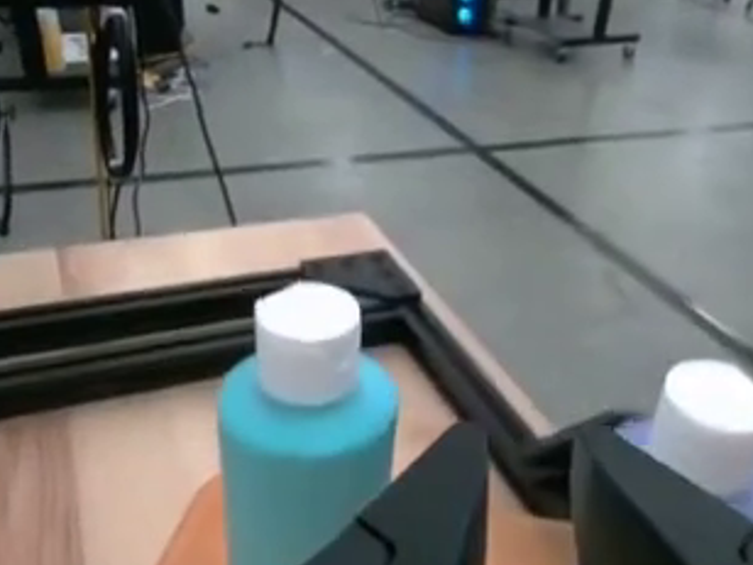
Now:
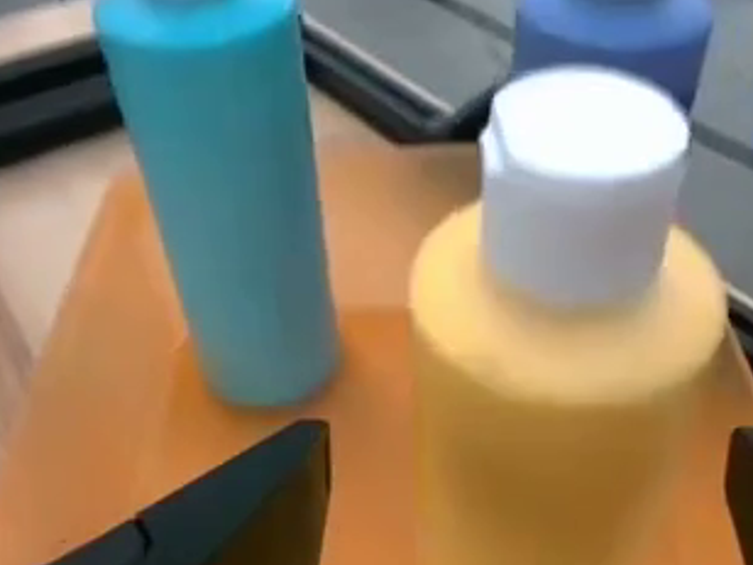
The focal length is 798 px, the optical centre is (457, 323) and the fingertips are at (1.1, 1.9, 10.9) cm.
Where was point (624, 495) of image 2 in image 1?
out of view
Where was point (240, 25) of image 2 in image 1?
[339, 438]
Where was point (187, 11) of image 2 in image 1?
[295, 416]
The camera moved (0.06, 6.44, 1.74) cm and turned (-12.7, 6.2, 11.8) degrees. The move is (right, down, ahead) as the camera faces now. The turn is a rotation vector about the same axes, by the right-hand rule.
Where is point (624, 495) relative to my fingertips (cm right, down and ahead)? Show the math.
Same point in image 1: out of view, so can't triangulate
Depth by eye ≈ 12.9 cm
Right of the camera = (x - centre x) * depth / focal length = (624 - 457) * 12.9 / 798 = 2.7 cm
Down from the camera = (y - centre y) * depth / focal length = (495 - 323) * 12.9 / 798 = 2.8 cm
Offset = (right, down, depth) - fingertips = (2.7, 2.8, 12.9) - (1.1, 1.9, 10.9) = (1.6, 0.9, 2.0) cm
Between the fingers? no
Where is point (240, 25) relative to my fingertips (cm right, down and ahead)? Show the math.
Same point in image 1: (339, 438)
Lens distortion: small
Corrected for the turn = (339, 438) rotated by (12.7, -6.2, -11.8) degrees = (259, 293)
Shift in y = 293 - 25 = 268 px
Pixels from centre = 293 - 323 = -30 px
Depth = (focal length * move down - pixels from centre * move ahead) / shift = (798 * 6.44 - (-30) * 1.74) / 268 = (5139.12 - (-52.2)) / 268 = 5191.32 / 268 = 19.4 cm
Right of the camera = (x - centre x) * depth / focal length = (240 - 457) * 19.4 / 798 = -5.3 cm
Down from the camera = (y - centre y) * depth / focal length = (25 - 323) * 19.4 / 798 = -7.2 cm
Offset = (right, down, depth) - fingertips = (-5.3, -7.2, 19.4) - (1.1, 1.9, 10.9) = (-6.4, -9.1, 8.5) cm
Between the fingers? no
